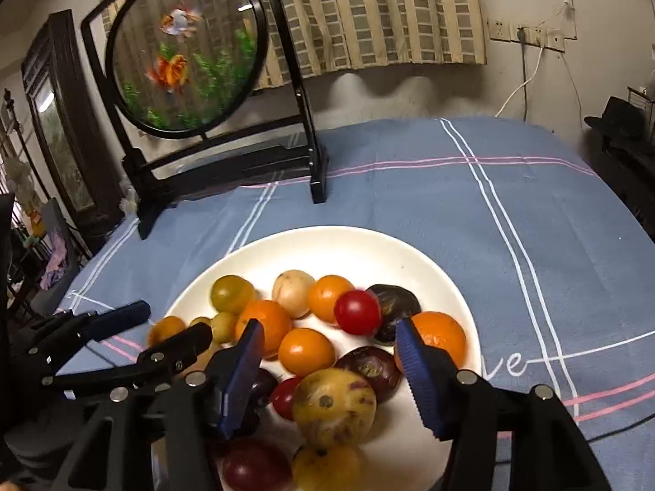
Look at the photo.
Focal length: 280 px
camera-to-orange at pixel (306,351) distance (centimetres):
17.2
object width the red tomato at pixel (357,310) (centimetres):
3.1
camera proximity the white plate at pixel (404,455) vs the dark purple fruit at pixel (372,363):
white plate
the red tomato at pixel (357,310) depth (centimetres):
17.4
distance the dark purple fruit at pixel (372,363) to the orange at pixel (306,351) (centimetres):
4.3
